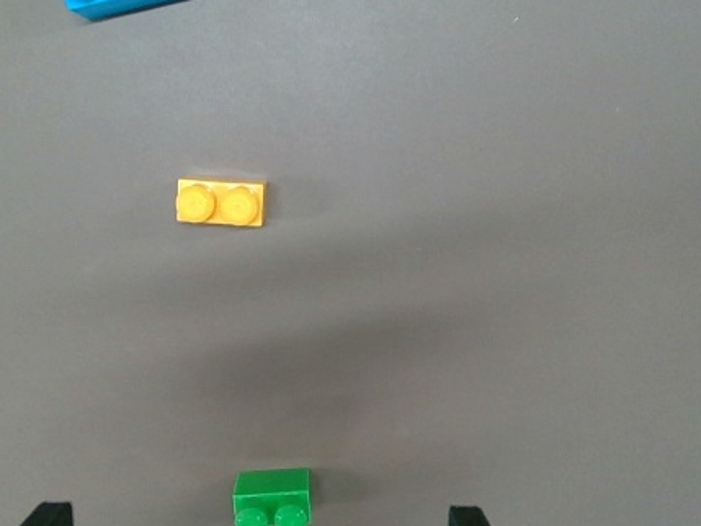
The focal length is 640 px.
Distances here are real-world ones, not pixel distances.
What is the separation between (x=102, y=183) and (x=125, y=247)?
0.173 feet

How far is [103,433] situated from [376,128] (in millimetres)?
342

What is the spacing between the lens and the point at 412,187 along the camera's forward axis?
50.1 cm

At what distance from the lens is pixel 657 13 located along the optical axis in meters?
0.49

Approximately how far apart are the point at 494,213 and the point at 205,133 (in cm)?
23.4

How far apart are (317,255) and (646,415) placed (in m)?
0.32

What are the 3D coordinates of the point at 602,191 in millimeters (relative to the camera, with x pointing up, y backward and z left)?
(56, -514, -197)

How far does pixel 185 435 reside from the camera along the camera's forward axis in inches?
20.87

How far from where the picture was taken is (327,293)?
51.3 centimetres

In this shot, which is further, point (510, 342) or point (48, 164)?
point (510, 342)

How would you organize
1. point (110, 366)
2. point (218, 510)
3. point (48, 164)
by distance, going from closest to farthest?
1. point (48, 164)
2. point (110, 366)
3. point (218, 510)

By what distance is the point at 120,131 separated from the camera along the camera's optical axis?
0.47 meters

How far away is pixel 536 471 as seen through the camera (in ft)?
1.84

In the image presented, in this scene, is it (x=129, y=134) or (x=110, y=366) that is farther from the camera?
(x=110, y=366)

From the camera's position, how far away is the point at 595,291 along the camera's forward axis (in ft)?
1.74

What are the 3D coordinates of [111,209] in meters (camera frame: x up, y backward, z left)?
(0.042, -0.487, 0.188)

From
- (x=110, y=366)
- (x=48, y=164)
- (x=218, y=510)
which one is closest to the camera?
(x=48, y=164)

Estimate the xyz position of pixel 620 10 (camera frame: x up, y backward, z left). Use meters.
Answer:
(0.186, -0.486, -0.198)

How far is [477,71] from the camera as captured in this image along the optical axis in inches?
19.17

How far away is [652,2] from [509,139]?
0.14 metres

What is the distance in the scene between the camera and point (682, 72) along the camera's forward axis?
0.50 metres

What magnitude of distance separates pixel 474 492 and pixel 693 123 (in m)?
0.35

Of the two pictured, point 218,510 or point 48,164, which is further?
point 218,510
